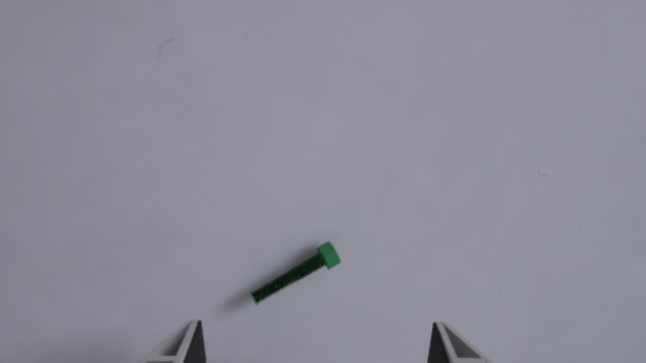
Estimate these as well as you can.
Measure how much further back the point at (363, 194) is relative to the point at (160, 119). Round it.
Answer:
3 cm.
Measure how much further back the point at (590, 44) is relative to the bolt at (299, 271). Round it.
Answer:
4 cm.
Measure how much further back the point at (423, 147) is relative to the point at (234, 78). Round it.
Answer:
3 cm.
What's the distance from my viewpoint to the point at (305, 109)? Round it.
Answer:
16 cm.
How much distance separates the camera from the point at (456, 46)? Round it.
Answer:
17 cm.
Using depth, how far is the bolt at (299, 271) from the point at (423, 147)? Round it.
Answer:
7 cm.
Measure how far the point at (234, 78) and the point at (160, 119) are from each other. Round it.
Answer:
3 cm.
